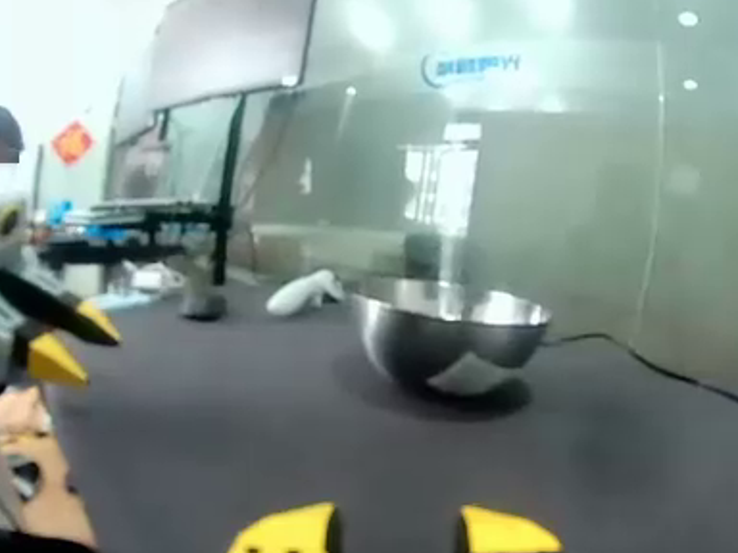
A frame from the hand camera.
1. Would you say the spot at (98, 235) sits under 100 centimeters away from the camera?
no
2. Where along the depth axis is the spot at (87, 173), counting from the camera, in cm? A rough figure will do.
about 309 centimeters
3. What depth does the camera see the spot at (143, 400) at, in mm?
about 281 millimeters
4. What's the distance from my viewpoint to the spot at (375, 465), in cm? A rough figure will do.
about 24 centimeters
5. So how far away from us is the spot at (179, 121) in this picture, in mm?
about 1320 millimeters
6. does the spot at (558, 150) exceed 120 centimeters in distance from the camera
no
